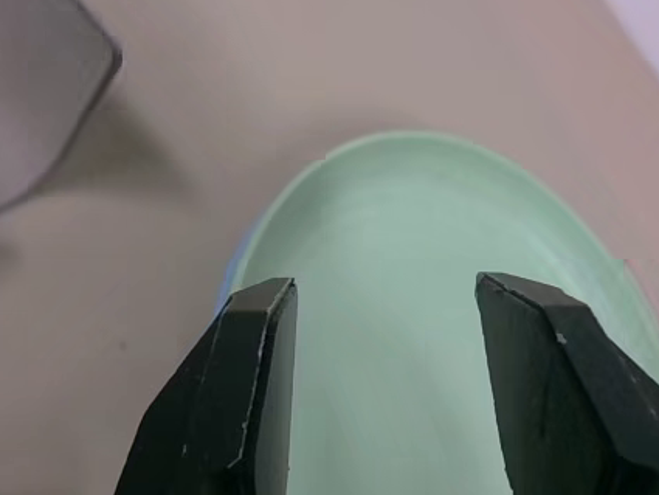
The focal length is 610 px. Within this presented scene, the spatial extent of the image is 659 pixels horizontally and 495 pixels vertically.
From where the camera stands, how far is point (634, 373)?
6.9 centimetres

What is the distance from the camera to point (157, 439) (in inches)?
2.49

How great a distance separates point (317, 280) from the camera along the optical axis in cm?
19.2

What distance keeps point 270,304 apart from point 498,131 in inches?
9.74

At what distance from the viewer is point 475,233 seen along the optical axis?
0.244 metres

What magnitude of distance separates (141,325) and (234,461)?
0.369 feet

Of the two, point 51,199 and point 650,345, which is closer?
point 51,199

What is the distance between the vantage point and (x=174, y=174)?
0.620 feet

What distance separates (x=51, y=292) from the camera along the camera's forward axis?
0.155 metres

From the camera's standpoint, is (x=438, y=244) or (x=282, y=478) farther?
(x=438, y=244)

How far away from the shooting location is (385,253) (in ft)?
0.694

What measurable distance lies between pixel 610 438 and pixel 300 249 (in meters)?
0.137

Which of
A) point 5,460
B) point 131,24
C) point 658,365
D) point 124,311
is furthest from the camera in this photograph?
point 658,365

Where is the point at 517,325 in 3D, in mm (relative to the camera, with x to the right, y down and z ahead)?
(25, 10, 83)

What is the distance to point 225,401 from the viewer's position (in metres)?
0.066

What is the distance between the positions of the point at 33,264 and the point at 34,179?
0.080ft

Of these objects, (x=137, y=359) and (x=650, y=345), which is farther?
(x=650, y=345)

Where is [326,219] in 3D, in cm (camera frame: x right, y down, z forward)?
(-0.1, -0.9, 20.3)

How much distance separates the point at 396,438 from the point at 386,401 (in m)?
0.011

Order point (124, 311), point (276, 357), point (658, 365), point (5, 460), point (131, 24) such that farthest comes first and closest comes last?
point (658, 365) > point (131, 24) > point (124, 311) > point (5, 460) > point (276, 357)

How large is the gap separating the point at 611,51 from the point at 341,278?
1.134ft

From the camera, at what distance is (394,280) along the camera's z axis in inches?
8.22

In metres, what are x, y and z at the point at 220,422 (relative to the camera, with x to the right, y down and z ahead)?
(-0.011, 0.018, 0.064)
